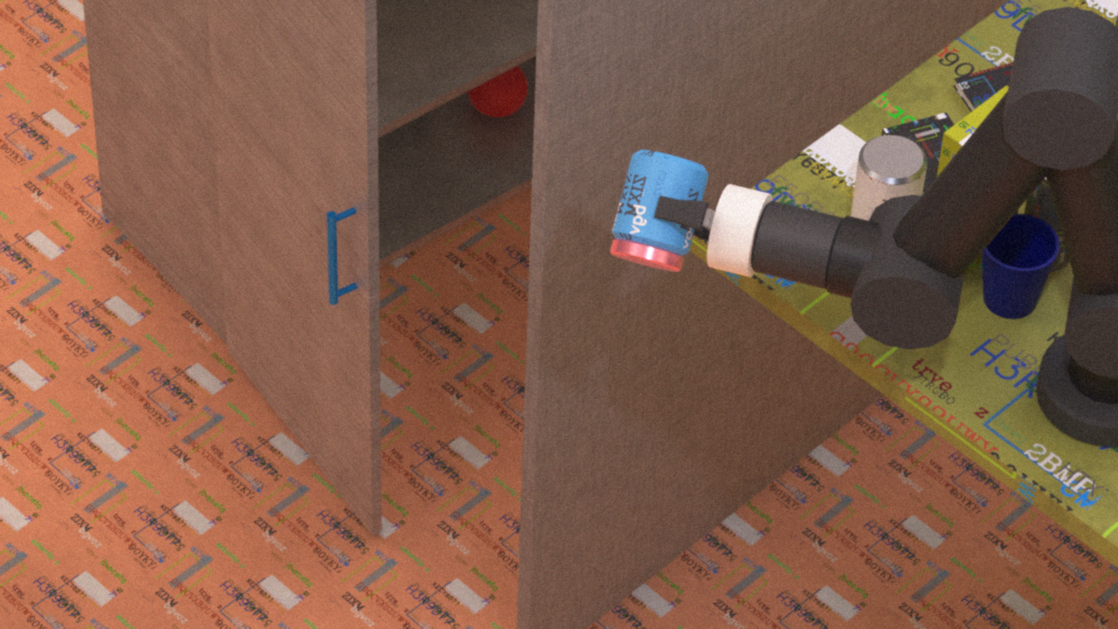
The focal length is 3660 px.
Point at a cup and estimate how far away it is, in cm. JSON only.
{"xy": [1018, 266], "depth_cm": 356.8}
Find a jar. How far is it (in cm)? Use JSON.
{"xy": [641, 206], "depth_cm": 339.3}
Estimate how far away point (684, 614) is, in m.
4.451
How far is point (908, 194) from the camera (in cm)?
351.8
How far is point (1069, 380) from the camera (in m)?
3.454
